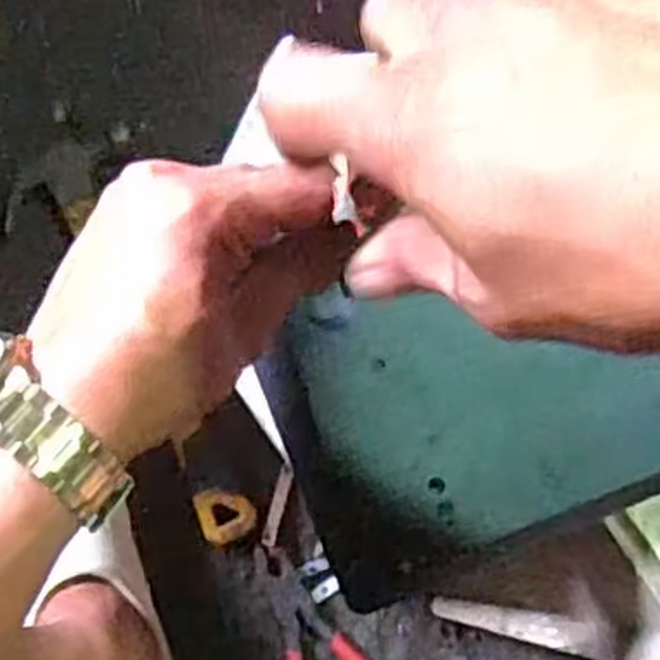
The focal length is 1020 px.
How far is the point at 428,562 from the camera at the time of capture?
1.401ft

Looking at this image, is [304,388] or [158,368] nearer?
[158,368]

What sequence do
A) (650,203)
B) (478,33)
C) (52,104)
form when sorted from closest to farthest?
(650,203)
(478,33)
(52,104)

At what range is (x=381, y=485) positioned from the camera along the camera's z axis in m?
0.424

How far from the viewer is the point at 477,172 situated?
20.4cm

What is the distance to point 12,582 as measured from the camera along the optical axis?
0.299m

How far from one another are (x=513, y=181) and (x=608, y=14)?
0.037 m

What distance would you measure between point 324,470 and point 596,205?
0.255 metres

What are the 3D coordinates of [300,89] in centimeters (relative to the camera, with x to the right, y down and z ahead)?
(-0.7, -5.6, 24.0)

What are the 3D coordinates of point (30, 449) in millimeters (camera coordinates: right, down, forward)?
(-91, 36, 306)

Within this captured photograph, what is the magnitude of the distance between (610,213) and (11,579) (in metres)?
0.206

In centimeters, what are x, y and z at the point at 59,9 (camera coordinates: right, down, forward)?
(-18.4, -21.8, 68.7)

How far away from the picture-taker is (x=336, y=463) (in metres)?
0.424

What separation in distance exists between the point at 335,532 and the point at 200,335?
144 mm

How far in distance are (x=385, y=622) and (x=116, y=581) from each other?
198 millimetres

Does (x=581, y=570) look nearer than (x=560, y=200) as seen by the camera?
No

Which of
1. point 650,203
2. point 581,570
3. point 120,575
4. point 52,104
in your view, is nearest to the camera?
point 650,203

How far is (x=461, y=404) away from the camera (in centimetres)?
43.0

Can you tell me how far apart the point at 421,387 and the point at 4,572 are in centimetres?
19.4

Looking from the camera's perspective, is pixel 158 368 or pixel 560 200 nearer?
pixel 560 200

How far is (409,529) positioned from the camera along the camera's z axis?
0.425m

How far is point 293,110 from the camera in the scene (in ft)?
0.788

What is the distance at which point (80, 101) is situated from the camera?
68.6cm
